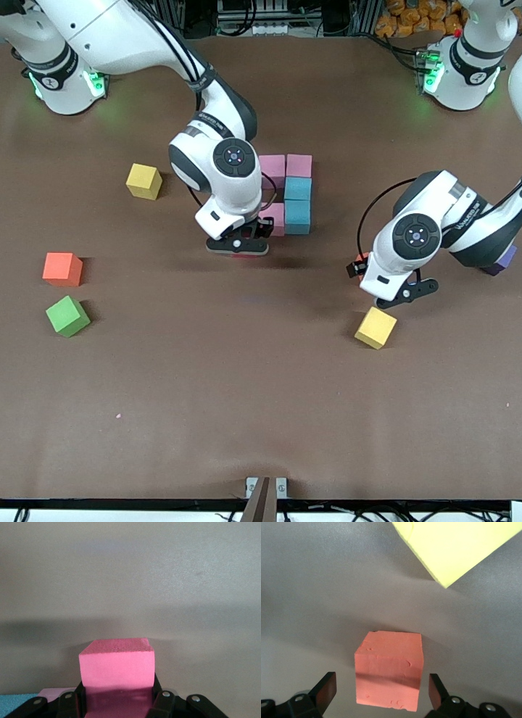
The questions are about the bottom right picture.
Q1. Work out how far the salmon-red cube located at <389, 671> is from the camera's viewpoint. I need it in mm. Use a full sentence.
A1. The camera sees the salmon-red cube located at <389, 671> at a depth of 141 mm.

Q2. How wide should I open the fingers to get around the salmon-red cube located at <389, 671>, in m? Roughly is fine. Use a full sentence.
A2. The salmon-red cube located at <389, 671> measures 0.06 m across.

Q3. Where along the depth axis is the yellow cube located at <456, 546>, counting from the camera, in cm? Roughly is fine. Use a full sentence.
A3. From where the picture was taken, the yellow cube located at <456, 546> is about 10 cm away.

